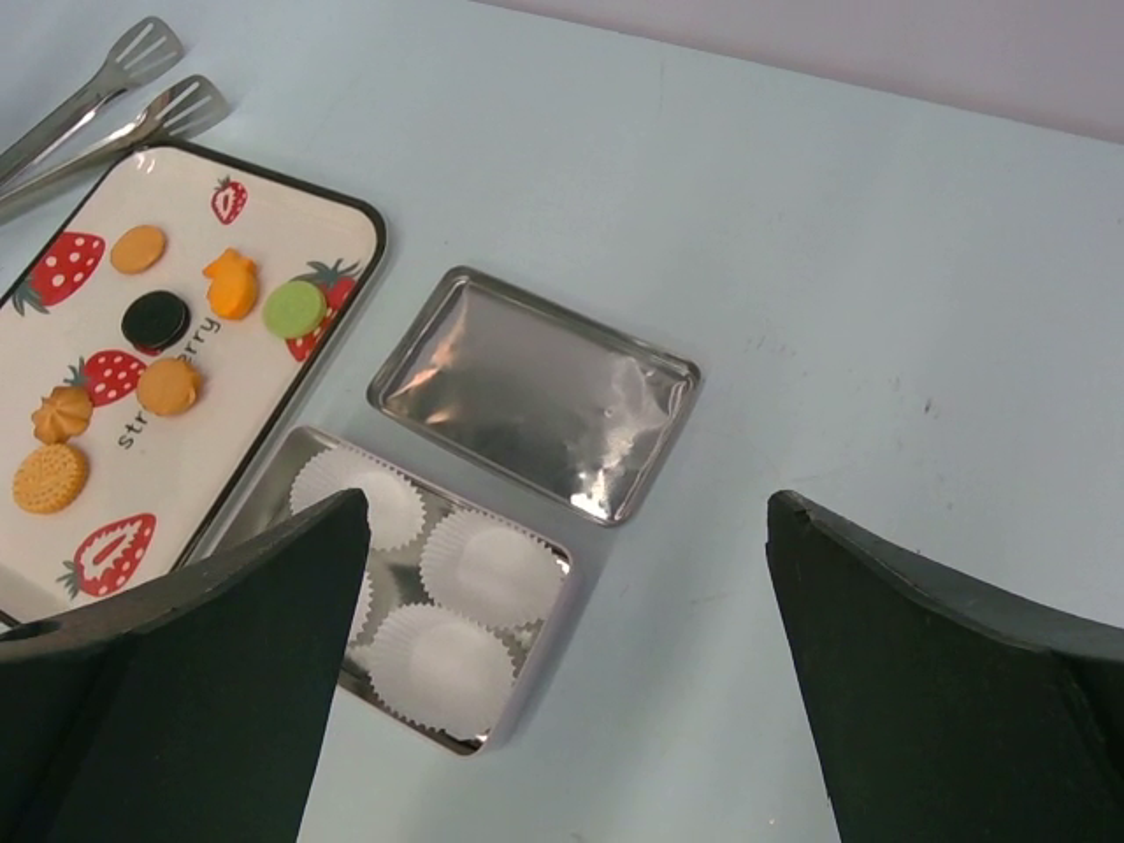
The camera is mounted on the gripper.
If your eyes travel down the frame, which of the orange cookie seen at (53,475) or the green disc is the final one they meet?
the orange cookie
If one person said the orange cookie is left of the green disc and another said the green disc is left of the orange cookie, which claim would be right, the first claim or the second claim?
the first claim
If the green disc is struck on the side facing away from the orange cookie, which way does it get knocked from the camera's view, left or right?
left
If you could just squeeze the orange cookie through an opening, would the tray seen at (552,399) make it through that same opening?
no
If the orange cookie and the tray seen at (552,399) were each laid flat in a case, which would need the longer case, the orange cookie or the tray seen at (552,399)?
the tray
